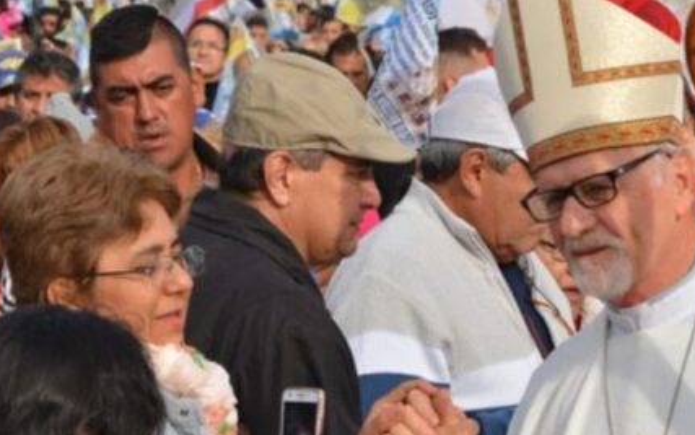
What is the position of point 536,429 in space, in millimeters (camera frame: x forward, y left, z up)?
(4601, -363, -407)

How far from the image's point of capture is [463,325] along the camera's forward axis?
594 cm

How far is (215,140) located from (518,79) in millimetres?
4033

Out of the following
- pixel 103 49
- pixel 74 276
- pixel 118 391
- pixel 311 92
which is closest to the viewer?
pixel 118 391

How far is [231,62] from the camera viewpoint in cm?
1504

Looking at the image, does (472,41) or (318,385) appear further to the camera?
(472,41)

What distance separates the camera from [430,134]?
21.2ft

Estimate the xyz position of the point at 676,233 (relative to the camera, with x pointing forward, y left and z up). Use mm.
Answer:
(4372, -601, -30)

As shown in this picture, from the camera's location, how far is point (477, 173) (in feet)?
20.8

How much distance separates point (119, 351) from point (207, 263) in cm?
148

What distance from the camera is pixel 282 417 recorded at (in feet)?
15.1

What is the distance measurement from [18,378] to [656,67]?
1.38 meters

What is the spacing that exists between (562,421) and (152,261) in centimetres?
87

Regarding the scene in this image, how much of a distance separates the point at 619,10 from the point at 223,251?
1.30m

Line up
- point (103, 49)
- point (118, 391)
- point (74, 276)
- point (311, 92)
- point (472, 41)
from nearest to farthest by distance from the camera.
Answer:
point (118, 391)
point (74, 276)
point (311, 92)
point (103, 49)
point (472, 41)

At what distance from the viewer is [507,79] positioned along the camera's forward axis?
15.3ft

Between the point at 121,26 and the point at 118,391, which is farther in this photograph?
the point at 121,26

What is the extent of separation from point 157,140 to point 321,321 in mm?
1708

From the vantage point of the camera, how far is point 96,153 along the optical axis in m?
4.81

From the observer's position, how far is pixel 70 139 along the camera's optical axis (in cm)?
659

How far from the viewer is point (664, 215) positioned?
14.2 ft

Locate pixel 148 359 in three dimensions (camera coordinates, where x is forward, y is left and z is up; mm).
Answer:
(4074, 337, -240)

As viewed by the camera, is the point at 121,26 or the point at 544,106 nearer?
the point at 544,106
